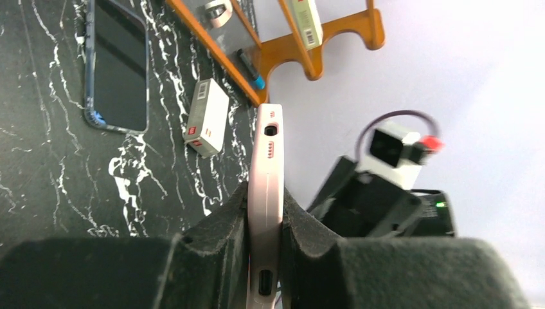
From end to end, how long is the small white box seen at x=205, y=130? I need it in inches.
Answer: Probably 4.8 inches.
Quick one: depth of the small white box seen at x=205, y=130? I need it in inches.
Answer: The camera is 16.4 inches from the small white box seen at x=205, y=130.
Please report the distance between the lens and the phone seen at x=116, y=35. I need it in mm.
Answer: 316 millimeters.
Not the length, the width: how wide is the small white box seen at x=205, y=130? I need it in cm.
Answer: About 6.1 centimeters.
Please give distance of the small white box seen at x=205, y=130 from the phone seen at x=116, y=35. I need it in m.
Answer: Straight line: 0.162 meters.
